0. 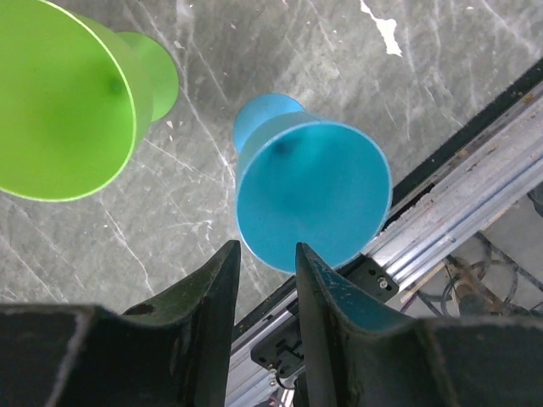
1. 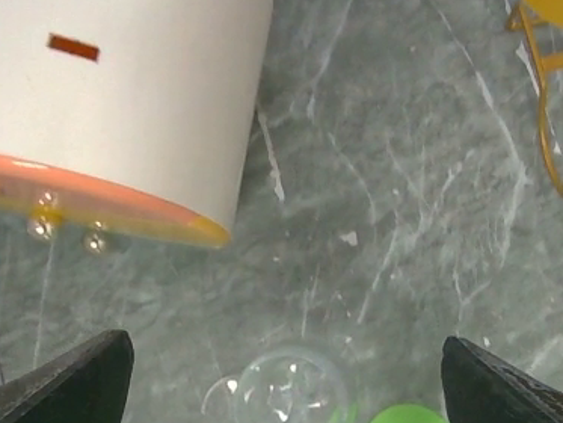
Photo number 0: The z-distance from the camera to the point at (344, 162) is 206 mm.
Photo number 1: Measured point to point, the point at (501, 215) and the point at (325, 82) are 183 mm apart.
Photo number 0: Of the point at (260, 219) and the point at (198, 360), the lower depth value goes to the point at (198, 360).
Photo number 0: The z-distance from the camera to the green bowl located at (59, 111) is 200 mm.
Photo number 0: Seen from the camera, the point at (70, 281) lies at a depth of 358 mm.
